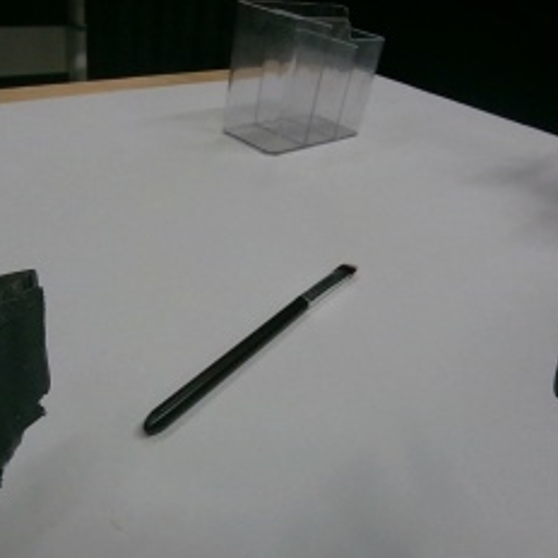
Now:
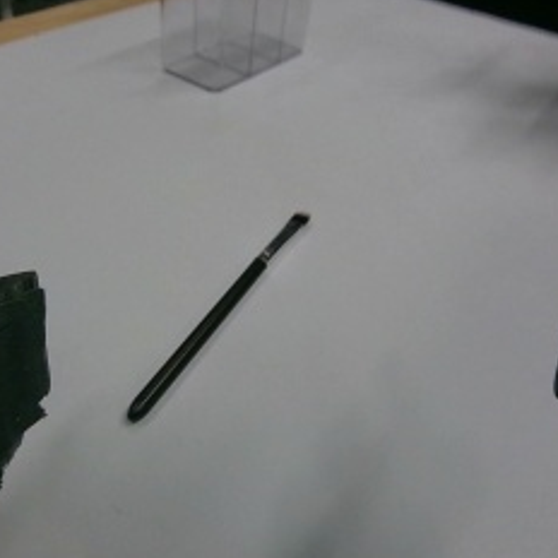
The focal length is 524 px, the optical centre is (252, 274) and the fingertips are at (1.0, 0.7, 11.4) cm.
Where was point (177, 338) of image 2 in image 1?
[205, 361]
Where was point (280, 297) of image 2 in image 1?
[319, 335]
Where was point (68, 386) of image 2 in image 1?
[84, 391]
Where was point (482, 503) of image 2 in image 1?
out of view
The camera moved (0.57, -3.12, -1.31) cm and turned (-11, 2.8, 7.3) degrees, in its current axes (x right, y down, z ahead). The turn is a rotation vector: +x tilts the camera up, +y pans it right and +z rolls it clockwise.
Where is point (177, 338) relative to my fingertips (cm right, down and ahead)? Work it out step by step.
Match in image 1: (205, 361)
Lens distortion: small
Corrected for the turn = (205, 361) rotated by (11, -2.8, -7.3) degrees = (185, 267)
Disparity in y = 267 - 338 = -71 px
Pixels from centre = 267 - 274 = -7 px
Depth = (focal length · move down - pixels from centre · move ahead) / disparity = (524 · (-3.12) - (-7) · (-1.31)) / (-71) = (-1634.88 - 9.17) / (-71) = -1644.05 / (-71) = 23.2 cm
Right of the camera = (x - centre x) · depth / focal length = (177 - 252) · 23.2 / 524 = -3.3 cm
Down from the camera = (y - centre y) · depth / focal length = (338 - 274) · 23.2 / 524 = 2.8 cm
From the fingertips = (right, down, depth) - fingertips = (-3.3, 2.8, 23.2) - (1.0, 0.7, 11.4) = (-4.3, 2.1, 11.8) cm
Is that point where the fingertips would close? no
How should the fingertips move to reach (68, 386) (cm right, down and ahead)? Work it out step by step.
Match in image 1: (84, 391)
Lens distortion: small
Corrected for the turn = (84, 391) rotated by (11, -2.8, -7.3) degrees = (70, 311)
Disparity in y = 311 - 386 = -75 px
Pixels from centre = 311 - 274 = 37 px
Depth = (focal length · move down - pixels from centre · move ahead) / disparity = (524 · (-3.12) - 37 · (-1.31)) / (-75) = (-1634.88 - (-48.47)) / (-75) = -1586.41 / (-75) = 21.2 cm
Right of the camera = (x - centre x) · depth / focal length = (68 - 252) · 21.2 / 524 = -7.4 cm
Down from the camera = (y - centre y) · depth / focal length = (386 - 274) · 21.2 / 524 = 4.5 cm
From the fingertips = (right, down, depth) - fingertips = (-7.4, 4.5, 21.2) - (1.0, 0.7, 11.4) = (-8.4, 3.8, 9.8) cm
Is that point where the fingertips would close? no
